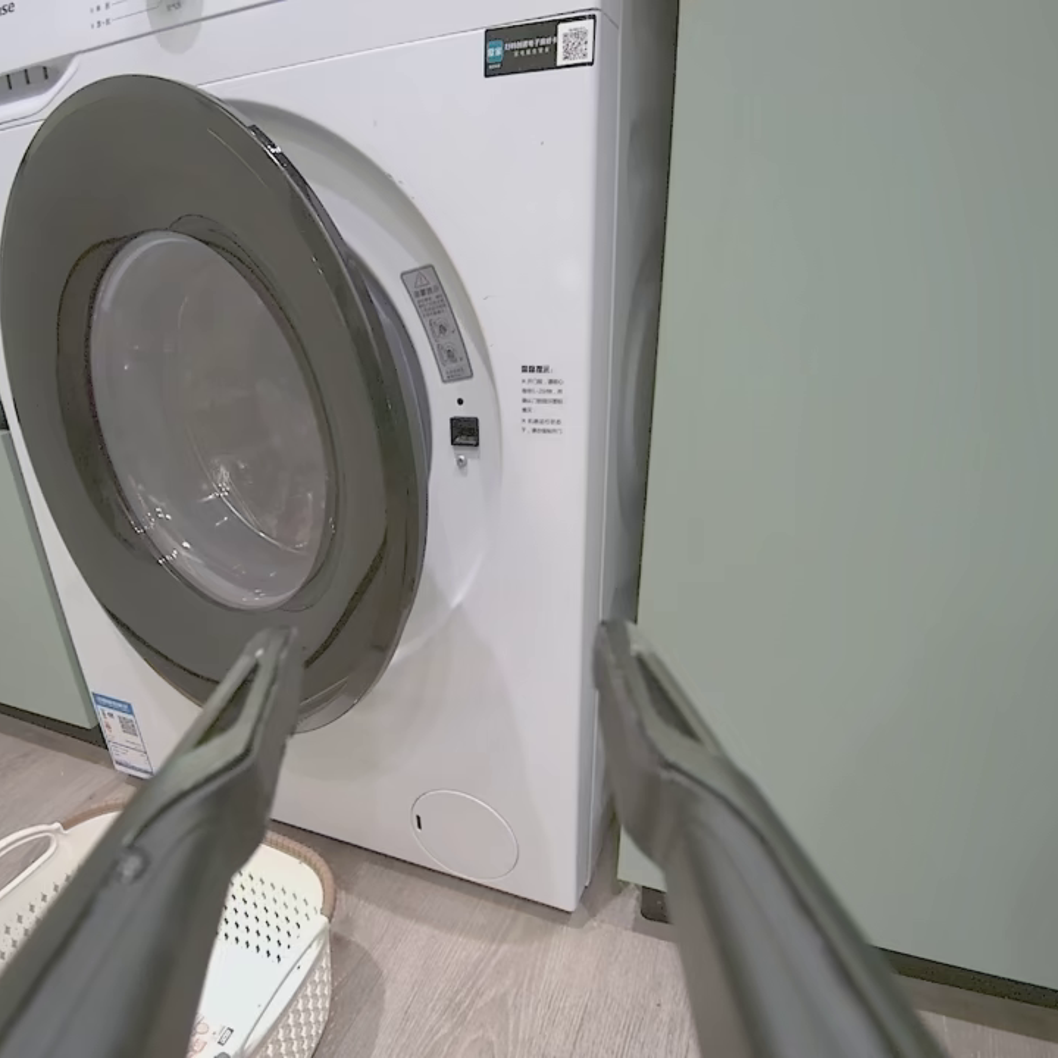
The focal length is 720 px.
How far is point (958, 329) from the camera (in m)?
0.391
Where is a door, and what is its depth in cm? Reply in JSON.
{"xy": [44, 366], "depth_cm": 64.3}
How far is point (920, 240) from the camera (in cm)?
38.2
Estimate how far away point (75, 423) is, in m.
0.671
